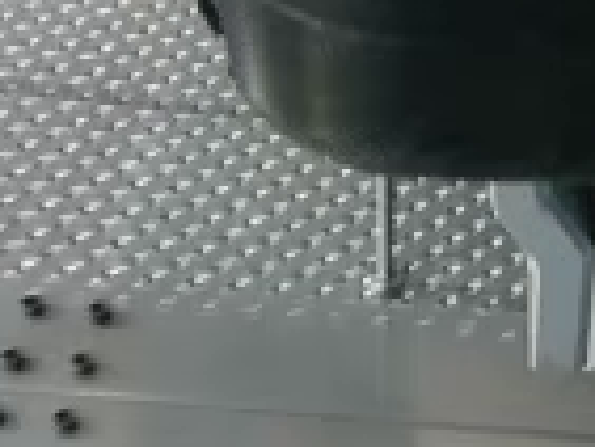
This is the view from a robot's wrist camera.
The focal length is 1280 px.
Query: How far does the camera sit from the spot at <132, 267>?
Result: The camera is 627 mm from the spot at <132, 267>.
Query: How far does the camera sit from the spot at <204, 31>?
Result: The camera is 748 mm from the spot at <204, 31>.
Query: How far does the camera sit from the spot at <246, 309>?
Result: The camera is 607 mm from the spot at <246, 309>.
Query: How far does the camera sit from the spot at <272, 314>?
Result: The camera is 605 mm from the spot at <272, 314>.
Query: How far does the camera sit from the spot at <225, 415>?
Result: The camera is 567 mm from the spot at <225, 415>.
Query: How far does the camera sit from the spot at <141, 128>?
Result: The camera is 693 mm from the spot at <141, 128>.
